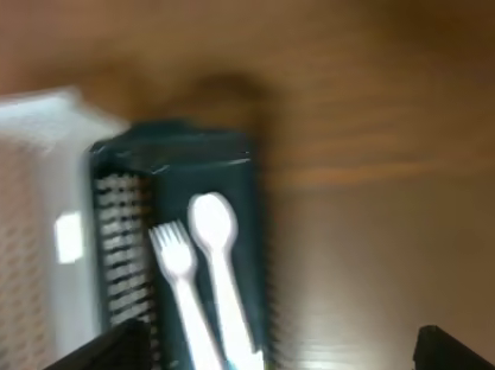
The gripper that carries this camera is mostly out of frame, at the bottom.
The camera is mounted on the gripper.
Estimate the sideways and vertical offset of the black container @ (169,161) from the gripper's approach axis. 10.2 centimeters left, 3.2 centimeters down.
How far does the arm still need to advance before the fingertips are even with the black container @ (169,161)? 26.2 centimeters.
